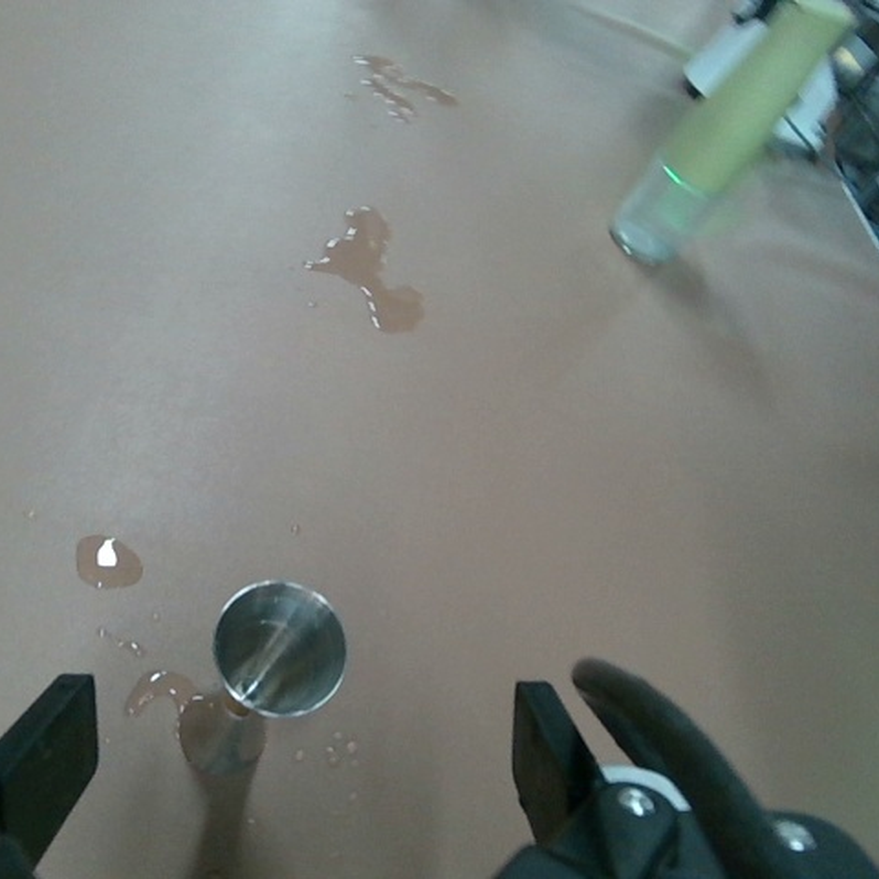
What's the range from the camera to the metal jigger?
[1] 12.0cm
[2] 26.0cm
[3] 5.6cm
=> 2
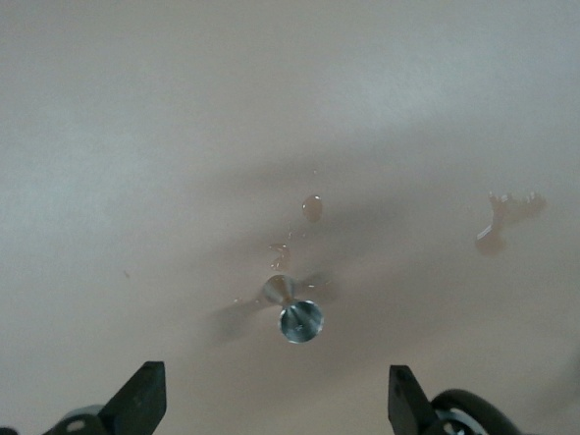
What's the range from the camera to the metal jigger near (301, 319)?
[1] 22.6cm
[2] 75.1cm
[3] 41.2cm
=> 3
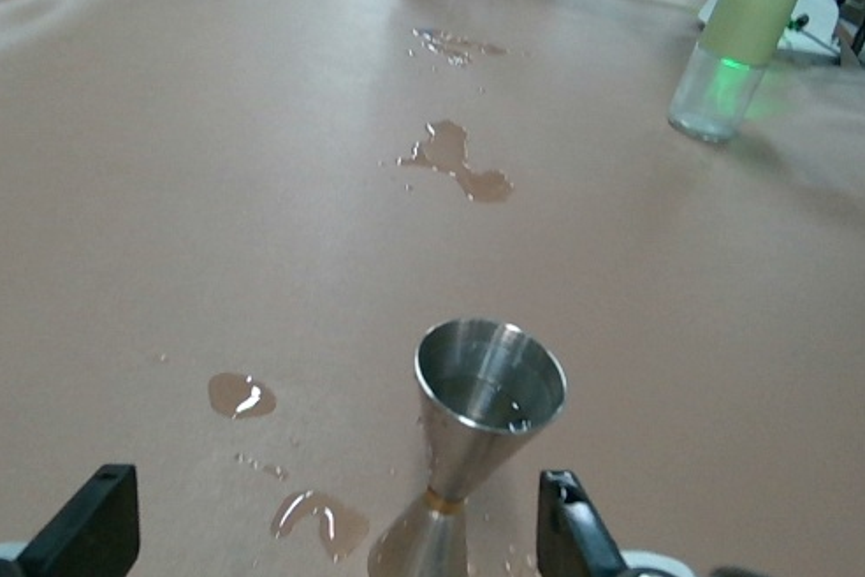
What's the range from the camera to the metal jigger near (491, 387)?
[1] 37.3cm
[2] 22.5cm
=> 2
